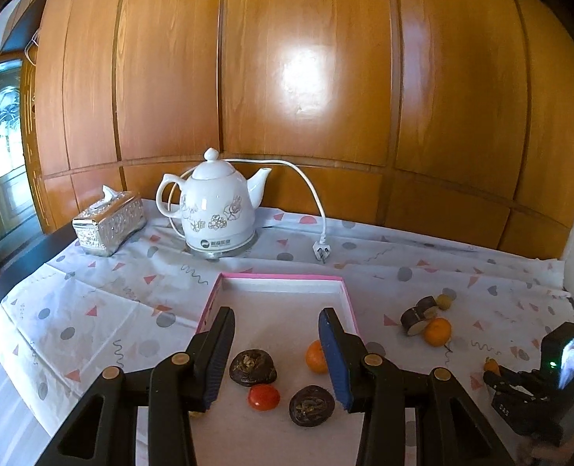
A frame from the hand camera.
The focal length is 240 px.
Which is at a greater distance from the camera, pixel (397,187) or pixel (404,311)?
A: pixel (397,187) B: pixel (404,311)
A

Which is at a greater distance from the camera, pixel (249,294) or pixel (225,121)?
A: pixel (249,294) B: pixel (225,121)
B

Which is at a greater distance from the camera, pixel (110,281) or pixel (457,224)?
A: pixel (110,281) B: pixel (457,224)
B

